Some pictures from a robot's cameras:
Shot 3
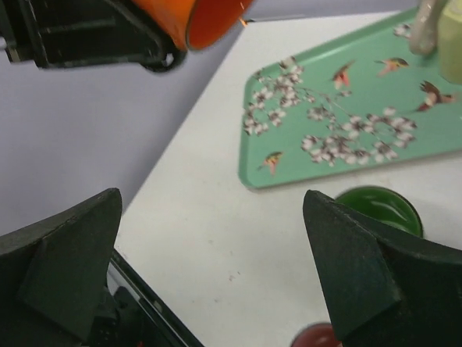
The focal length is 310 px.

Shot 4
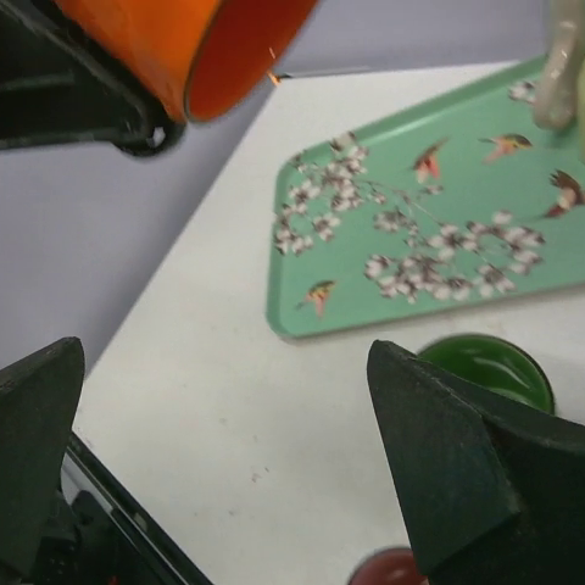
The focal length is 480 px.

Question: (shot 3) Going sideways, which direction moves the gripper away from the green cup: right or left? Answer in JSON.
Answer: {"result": "left"}

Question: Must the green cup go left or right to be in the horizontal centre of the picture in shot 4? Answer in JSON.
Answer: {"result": "left"}

